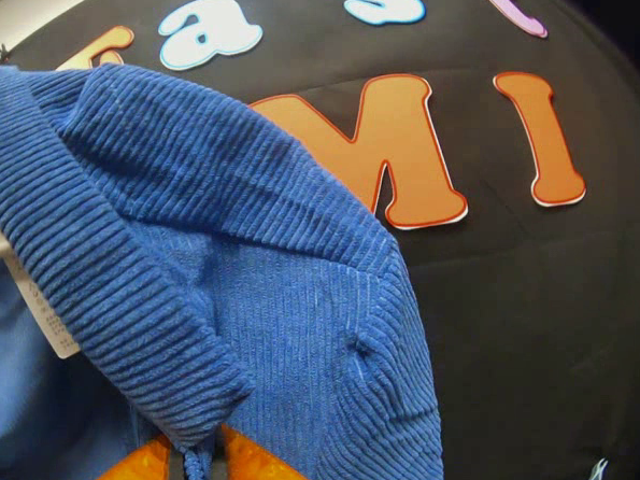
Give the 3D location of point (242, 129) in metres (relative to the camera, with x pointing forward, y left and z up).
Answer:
(0.139, 0.029, 0.054)

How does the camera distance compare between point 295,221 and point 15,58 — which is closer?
point 295,221

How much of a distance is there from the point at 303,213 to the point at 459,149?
0.555 metres

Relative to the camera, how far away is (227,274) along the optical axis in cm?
14.4

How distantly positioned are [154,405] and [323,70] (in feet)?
2.227

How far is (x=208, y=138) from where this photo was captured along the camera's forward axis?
132 mm

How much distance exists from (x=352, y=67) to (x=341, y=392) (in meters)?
0.647

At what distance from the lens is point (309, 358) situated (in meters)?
0.142

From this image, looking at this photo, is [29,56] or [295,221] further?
[29,56]

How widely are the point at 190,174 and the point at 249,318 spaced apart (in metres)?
0.073

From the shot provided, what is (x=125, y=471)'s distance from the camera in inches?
2.93

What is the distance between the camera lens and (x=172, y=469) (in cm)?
8.2

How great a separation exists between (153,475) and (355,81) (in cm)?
68.6

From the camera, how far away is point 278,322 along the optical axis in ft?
0.473

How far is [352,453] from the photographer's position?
127 millimetres

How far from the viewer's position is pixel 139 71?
0.121 metres

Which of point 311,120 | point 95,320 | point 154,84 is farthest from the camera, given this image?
point 311,120

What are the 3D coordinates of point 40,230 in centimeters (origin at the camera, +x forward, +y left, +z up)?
(8.1, 8.5, 0.6)

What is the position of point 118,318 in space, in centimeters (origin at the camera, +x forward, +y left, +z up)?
(8.8, 6.0, -2.7)

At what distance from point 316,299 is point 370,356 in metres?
0.037

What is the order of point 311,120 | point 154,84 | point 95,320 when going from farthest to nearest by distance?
point 311,120, point 154,84, point 95,320

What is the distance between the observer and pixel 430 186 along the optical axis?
0.600m

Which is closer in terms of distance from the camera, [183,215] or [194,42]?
[183,215]
